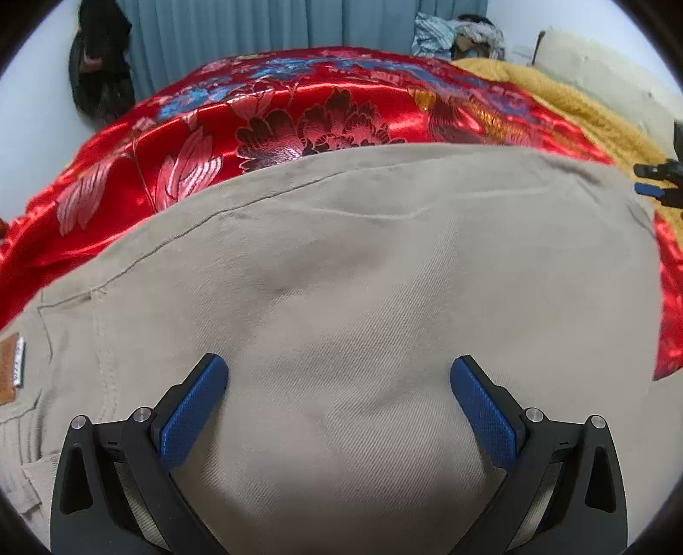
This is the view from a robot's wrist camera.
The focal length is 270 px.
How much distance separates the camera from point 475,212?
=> It's roughly 14.4 cm from the lens.
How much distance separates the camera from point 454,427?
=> It's roughly 8.0 cm from the lens.
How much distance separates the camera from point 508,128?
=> It's roughly 27.2 cm from the lens.
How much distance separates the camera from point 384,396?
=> It's roughly 8.9 cm from the lens.
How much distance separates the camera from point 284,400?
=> It's roughly 8.9 cm from the lens.
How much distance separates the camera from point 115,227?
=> It's roughly 12.6 cm from the lens.
